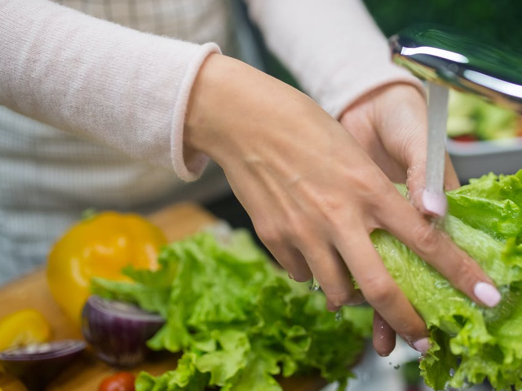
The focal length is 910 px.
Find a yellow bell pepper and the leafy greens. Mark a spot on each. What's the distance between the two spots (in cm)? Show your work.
Yellow bell pepper: at (100, 255), depth ≈ 75.4 cm
Leafy greens: at (515, 267), depth ≈ 56.4 cm
Offset across the image ≈ 30.5 cm
Depth offset = 75.4 − 56.4 = 19.0 cm
Total distance = √(offset across the image² + depth offset²) = √(30.5² + 19.0²) = 35.9 cm
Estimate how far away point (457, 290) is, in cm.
57.3
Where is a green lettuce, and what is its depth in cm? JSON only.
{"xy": [239, 318], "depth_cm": 69.4}
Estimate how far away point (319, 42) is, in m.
0.717
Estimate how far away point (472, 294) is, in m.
0.559
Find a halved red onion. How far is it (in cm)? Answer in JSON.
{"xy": [117, 330], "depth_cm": 68.8}
